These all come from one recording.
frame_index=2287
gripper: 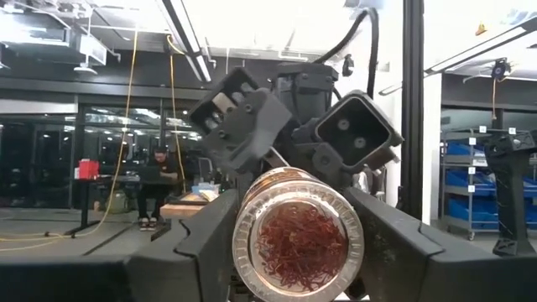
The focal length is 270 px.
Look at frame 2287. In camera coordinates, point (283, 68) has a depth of 0.9 feet.
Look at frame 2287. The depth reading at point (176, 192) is 13.1 feet.
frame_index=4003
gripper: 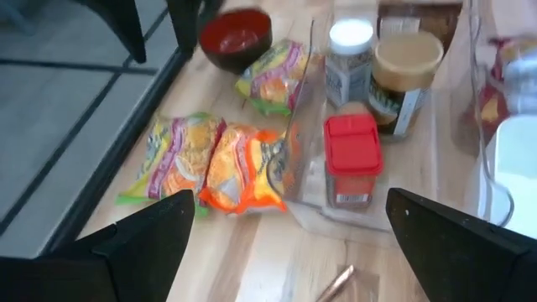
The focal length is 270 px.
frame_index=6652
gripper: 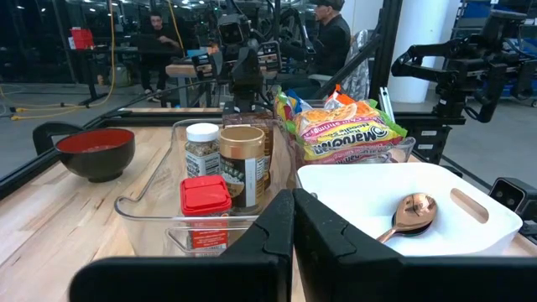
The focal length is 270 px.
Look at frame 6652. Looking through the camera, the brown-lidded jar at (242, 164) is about 1.1 feet away.
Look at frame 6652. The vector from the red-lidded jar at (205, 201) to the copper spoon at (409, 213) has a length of 0.8 feet.
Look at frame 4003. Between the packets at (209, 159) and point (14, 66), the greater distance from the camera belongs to point (14, 66).
